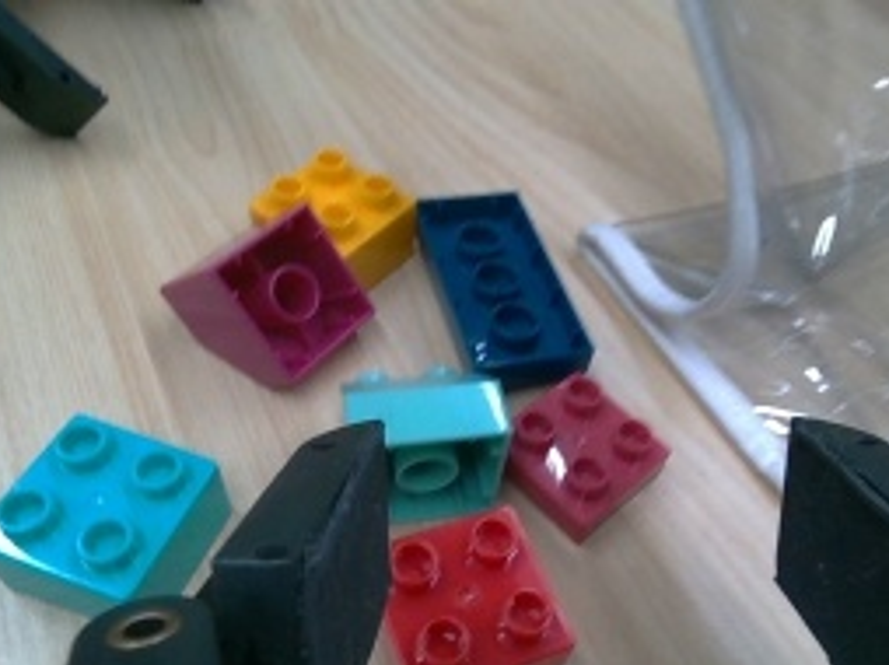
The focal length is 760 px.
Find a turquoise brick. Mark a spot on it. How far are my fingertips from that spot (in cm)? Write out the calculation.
Where the fingertips would meet: at (584, 464), depth ≈ 11.2 cm
Turquoise brick: at (96, 537), depth ≈ 13.6 cm
Forward = object depth − fingertip depth = 13.6 − 11.2 = 2.4 cm
Right of the fingertips ≈ -8.6 cm
Down from the fingertips ≈ 1.5 cm
Total distance = √(forward² + right² + down²) = √(2.4² + (-8.6)² + 1.5²) = 9.1 cm
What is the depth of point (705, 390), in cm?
20.2
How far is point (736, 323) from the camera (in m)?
0.221
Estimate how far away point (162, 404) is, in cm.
17.8
